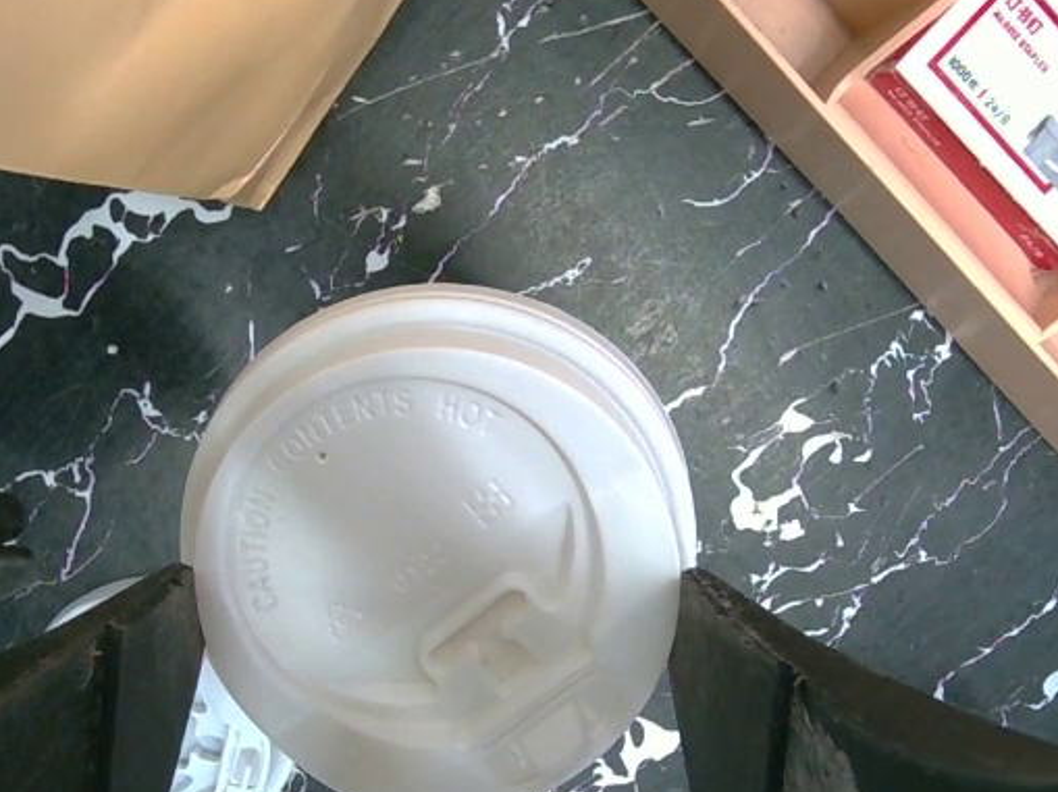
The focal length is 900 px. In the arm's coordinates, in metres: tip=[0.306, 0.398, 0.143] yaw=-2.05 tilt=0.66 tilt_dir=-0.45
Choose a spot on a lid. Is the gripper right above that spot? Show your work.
Lid: pixel (443, 533)
Where the gripper would land: (432, 585)
Offset right in the picture ≈ 0.002 m
Offset up in the picture ≈ 0.010 m
Picture right, in the arm's axes = (cos(yaw), sin(yaw)) = (cos(-2.05), sin(-2.05)) = (-0.461, -0.887)
Picture up, in the arm's axes = (-sin(yaw), cos(yaw)) = (0.887, -0.461)
Move = offset right × picture right + offset up × picture up = 0.002 × (-0.461, -0.887) + 0.010 × (0.887, -0.461) = (0.008, -0.006) m
Target = tip + move = (0.306, 0.398) + (0.008, -0.006) = (0.314, 0.392) m
Distance to move = √(0.008² + (-0.006)²) = 0.010 m
Lined up (within 0.02 m)? 0.010 < 0.02, so yes
